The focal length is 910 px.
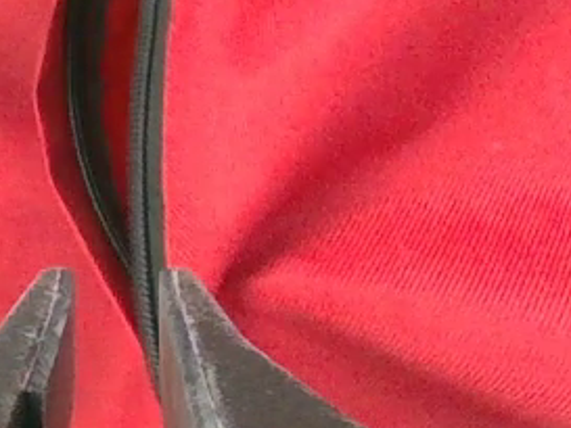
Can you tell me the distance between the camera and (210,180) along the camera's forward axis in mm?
215

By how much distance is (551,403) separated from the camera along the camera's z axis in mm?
218

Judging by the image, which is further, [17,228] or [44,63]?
[17,228]

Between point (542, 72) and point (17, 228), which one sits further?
point (17, 228)

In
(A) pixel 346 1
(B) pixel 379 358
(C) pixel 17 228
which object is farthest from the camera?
(C) pixel 17 228

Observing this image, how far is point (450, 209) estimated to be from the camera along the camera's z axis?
0.717 feet

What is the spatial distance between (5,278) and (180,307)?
0.189 metres

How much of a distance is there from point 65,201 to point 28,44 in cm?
7.6

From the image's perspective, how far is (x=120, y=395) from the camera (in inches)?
10.88

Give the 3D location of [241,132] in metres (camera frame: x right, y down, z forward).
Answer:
(-0.011, -0.019, 0.209)

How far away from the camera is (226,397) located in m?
0.091

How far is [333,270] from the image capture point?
0.223 meters

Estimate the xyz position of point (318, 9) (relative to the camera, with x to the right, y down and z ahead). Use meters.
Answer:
(0.007, -0.046, 0.207)

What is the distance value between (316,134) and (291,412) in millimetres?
125

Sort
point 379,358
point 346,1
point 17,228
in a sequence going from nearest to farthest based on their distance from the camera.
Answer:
point 346,1 → point 379,358 → point 17,228

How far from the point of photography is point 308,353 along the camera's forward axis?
9.24 inches

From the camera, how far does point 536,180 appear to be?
8.53 inches

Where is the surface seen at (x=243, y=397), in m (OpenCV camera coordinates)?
(-0.004, 0.018, 0.091)

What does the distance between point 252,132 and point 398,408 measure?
0.080 meters

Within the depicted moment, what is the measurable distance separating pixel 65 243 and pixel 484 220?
136mm

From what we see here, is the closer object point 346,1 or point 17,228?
point 346,1

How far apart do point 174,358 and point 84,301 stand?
0.179 metres

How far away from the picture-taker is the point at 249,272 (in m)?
0.226
